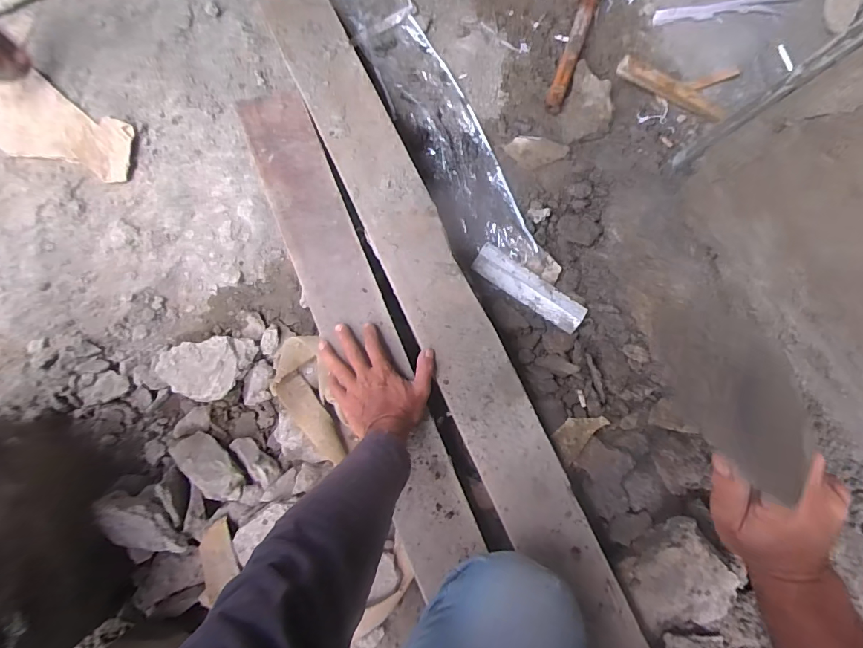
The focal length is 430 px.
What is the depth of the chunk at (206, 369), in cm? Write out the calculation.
Edges: (154, 371), (259, 350)
Real size ≈ 19.1 cm
Size in the image = sqrt((259 - 154)^2 + (371 - 350)^2) = 107 px
Depth = focal length * real size / size in the image = 430 * 19.1 / 107 = 76.8 cm
